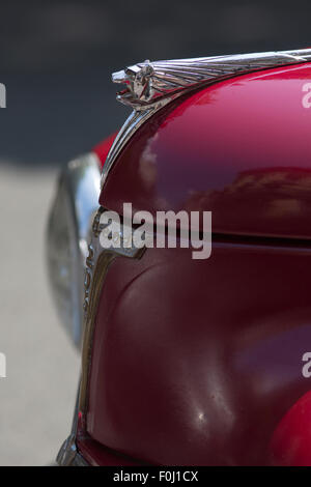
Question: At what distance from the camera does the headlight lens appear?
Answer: 1.26 meters

